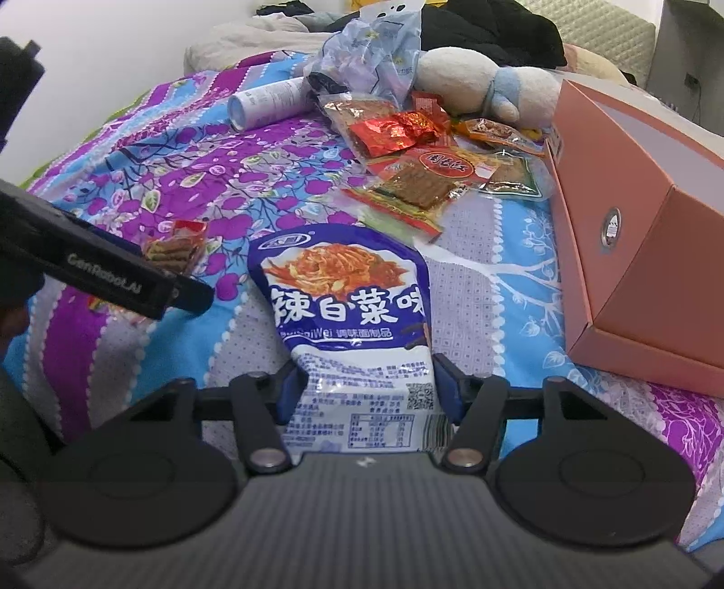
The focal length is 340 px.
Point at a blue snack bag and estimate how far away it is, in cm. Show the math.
Pixel: (349, 291)
Edges: (286, 347), (429, 330)
Size in the image = √((429 - 286)² + (347 - 330)²) = 144 px
Physical size ≈ 6.1 cm
Depth = focal length · physical size / size in the image = 340 · 6.1 / 144 = 14.4 cm
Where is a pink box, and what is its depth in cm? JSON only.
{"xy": [634, 236], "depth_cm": 11.9}
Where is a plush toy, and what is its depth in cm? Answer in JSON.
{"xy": [480, 82], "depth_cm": 37.8}
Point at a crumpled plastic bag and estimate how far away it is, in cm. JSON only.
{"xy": [372, 60], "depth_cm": 42.1}
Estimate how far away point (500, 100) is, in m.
0.380
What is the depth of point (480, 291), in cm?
20.8
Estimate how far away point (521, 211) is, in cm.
27.2
